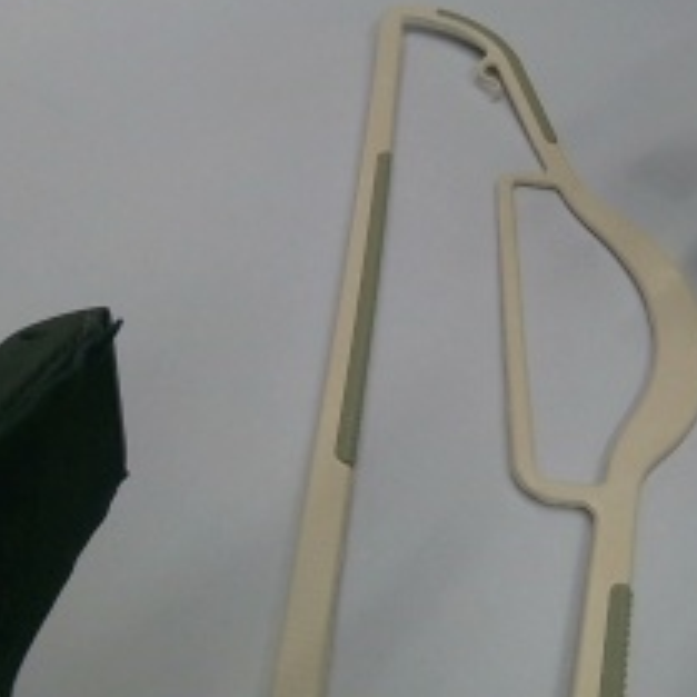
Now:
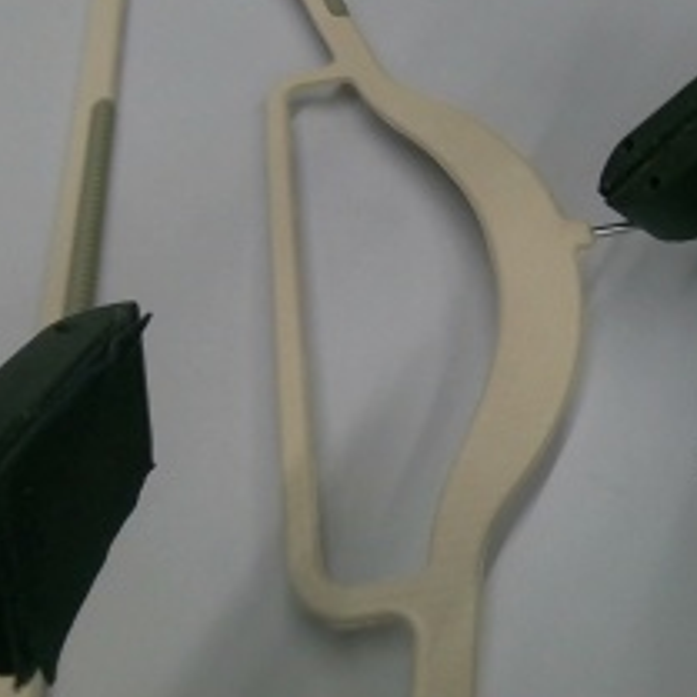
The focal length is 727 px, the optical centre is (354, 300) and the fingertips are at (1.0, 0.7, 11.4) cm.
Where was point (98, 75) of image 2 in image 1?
[381, 134]
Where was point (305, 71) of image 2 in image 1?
[525, 174]
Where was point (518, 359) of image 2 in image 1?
[669, 379]
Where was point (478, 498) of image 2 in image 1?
[638, 452]
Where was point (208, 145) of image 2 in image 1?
[456, 201]
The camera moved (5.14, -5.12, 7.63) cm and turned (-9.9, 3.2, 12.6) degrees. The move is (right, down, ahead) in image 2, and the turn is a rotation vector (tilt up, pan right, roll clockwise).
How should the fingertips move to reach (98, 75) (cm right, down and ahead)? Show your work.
In image 1: (381, 134)
Lens distortion: small
With the camera's turn undone = (381, 134) rotated by (9.9, -3.2, -12.6) degrees = (288, -2)
Disparity in x = 288 - 98 = 190 px
Pixels from centre = 288 - 354 = -66 px
Depth = (focal length * move right - pixels from centre * move ahead) / disparity = (727 * 5.14 - (-66) * 7.63) / 190 = (3736.78 - (-503.58)) / 190 = 4240.36 / 190 = 22.3 cm
Right of the camera = (x - centre x) * depth / focal length = (98 - 354) * 22.3 / 727 = -7.9 cm
Down from the camera = (y - centre y) * depth / focal length = (75 - 300) * 22.3 / 727 = -6.9 cm
Offset = (right, down, depth) - fingertips = (-7.9, -6.9, 22.3) - (1.0, 0.7, 11.4) = (-8.9, -7.6, 10.9) cm
Between the fingers? no
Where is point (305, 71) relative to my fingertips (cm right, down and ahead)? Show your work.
In image 1: (525, 174)
Lens distortion: small
With the camera's turn undone = (525, 174) rotated by (9.9, -3.2, -12.6) degrees = (444, 10)
Disparity in x = 444 - 305 = 139 px
Pixels from centre = 444 - 354 = 90 px
Depth = (focal length * move right - pixels from centre * move ahead) / disparity = (727 * 5.14 - 90 * 7.63) / 139 = (3736.78 - 686.7) / 139 = 3050.08 / 139 = 21.9 cm
Right of the camera = (x - centre x) * depth / focal length = (305 - 354) * 21.9 / 727 = -1.5 cm
Down from the camera = (y - centre y) * depth / focal length = (71 - 300) * 21.9 / 727 = -6.9 cm
Offset = (right, down, depth) - fingertips = (-1.5, -6.9, 21.9) - (1.0, 0.7, 11.4) = (-2.5, -7.6, 10.5) cm
Between the fingers? no
